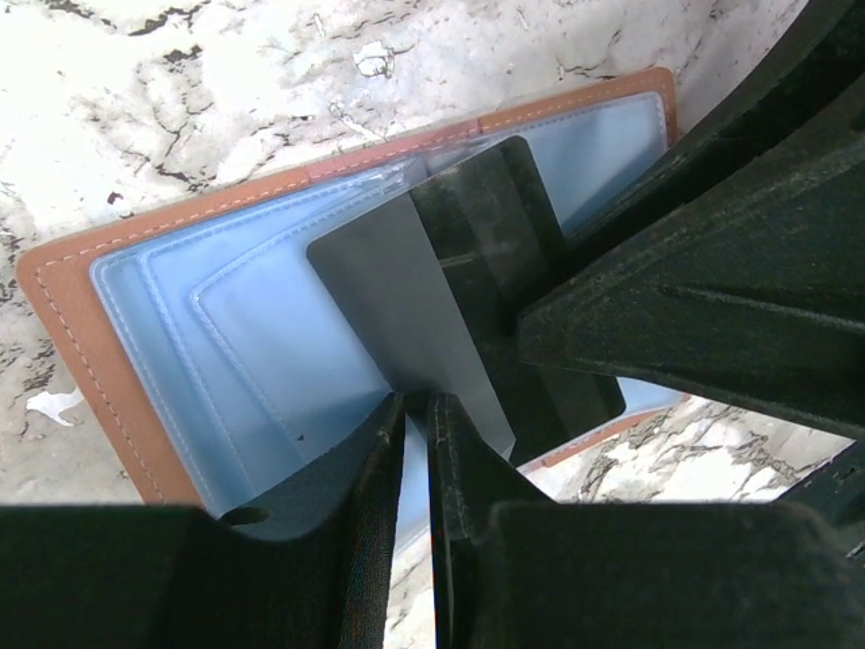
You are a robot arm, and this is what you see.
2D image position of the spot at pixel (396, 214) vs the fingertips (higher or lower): Higher
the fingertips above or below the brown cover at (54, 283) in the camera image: Below
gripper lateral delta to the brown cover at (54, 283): Left 7.0 centimetres
